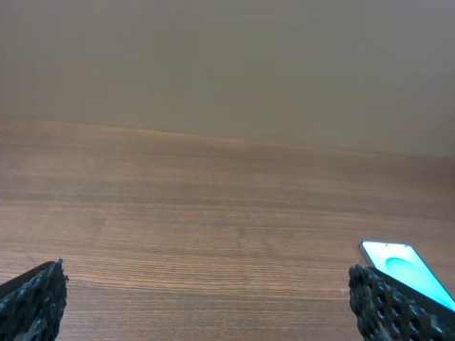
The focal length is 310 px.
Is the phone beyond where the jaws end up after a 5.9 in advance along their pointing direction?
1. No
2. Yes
2
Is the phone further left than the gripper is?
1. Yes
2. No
2
